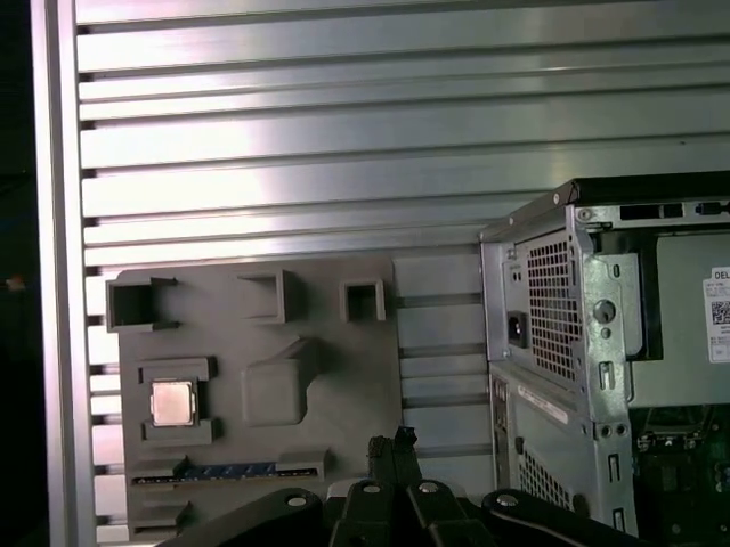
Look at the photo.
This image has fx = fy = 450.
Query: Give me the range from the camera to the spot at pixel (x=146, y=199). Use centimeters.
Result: 36.7
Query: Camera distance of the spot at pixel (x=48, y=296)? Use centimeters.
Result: 36.4
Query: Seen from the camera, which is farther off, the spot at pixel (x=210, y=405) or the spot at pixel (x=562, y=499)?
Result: spot at pixel (x=210, y=405)
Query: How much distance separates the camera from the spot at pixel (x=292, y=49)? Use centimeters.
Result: 36.8
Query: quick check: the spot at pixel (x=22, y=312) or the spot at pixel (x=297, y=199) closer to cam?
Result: spot at pixel (x=297, y=199)
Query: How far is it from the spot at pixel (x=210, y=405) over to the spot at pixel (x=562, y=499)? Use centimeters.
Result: 25.5
